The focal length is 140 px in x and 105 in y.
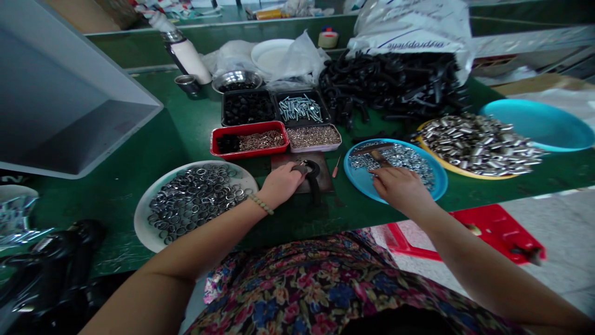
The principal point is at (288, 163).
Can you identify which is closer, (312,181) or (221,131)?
(312,181)

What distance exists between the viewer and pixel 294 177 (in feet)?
0.931

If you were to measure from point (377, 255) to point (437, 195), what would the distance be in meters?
0.240

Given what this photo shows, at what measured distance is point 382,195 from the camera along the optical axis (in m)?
0.289

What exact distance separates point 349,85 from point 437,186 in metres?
0.499

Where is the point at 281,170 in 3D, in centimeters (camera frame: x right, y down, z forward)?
(-1.4, 2.0, 30.2)

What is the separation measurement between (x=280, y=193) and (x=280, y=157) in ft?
0.505

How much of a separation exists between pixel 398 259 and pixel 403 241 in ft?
0.835

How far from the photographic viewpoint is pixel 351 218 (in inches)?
13.01

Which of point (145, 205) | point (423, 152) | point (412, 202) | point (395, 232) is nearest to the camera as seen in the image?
point (412, 202)

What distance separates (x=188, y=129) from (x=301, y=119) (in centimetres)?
39.6

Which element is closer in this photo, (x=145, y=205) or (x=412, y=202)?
(x=412, y=202)

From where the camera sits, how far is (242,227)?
0.810 feet

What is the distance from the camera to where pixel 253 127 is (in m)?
0.407

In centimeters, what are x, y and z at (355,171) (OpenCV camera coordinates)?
(18.6, 3.1, 38.9)

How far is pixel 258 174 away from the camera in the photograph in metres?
0.394

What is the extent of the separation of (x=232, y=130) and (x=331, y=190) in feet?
1.140

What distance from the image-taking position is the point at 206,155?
44.0 centimetres

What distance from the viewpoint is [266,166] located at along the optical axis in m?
0.409

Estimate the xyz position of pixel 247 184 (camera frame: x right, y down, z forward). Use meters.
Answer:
(-0.107, 0.073, 0.375)

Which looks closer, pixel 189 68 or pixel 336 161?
pixel 336 161

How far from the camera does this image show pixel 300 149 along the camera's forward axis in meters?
0.402

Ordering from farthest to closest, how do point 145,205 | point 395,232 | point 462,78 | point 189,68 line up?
point 395,232 → point 189,68 → point 462,78 → point 145,205
